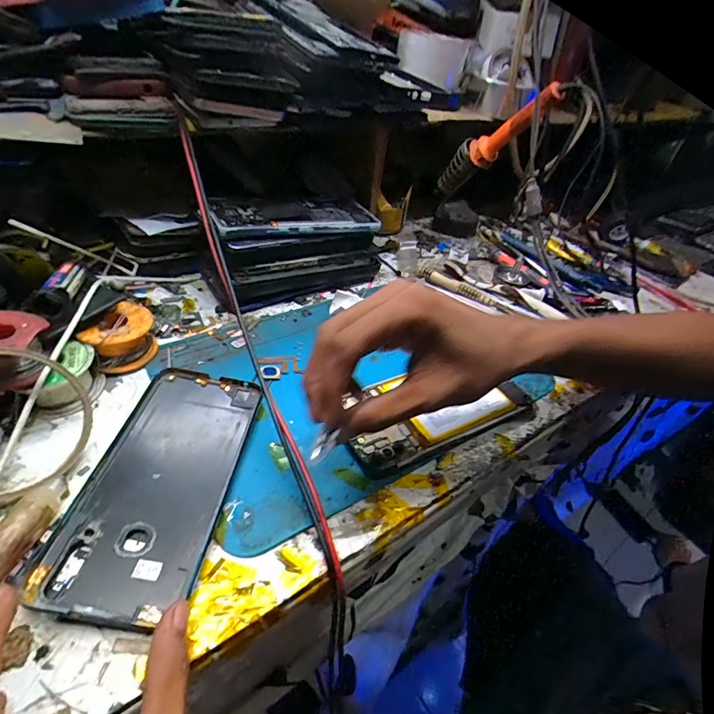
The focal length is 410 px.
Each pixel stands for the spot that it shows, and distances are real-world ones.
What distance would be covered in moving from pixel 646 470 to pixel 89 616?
147.6 centimetres

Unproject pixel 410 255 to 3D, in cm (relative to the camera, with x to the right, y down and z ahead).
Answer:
(6.7, -12.7, 51.4)

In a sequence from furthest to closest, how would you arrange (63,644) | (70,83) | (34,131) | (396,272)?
(396,272)
(70,83)
(34,131)
(63,644)

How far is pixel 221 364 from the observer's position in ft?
1.10

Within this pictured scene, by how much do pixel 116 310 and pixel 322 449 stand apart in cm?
21.9

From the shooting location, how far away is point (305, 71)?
0.33m

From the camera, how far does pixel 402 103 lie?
1.303 ft

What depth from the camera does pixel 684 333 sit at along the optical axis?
289mm

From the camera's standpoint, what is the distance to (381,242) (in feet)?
1.86

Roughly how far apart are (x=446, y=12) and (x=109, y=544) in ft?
2.33

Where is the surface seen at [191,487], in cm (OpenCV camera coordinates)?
(-9.8, 7.7, 24.5)

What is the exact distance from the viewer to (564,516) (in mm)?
991

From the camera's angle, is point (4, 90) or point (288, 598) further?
point (4, 90)

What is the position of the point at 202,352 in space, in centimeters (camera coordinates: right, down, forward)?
(-12.8, -0.4, 34.3)

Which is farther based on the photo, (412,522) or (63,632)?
(412,522)

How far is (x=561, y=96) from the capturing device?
397 mm

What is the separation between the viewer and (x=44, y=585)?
0.642 feet

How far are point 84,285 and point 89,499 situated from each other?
18.4 cm

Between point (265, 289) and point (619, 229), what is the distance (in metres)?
0.53

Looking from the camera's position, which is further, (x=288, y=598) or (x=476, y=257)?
(x=476, y=257)

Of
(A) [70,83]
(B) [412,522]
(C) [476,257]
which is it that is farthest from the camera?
(C) [476,257]

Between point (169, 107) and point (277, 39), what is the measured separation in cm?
10.1

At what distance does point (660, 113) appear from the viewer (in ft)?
2.22
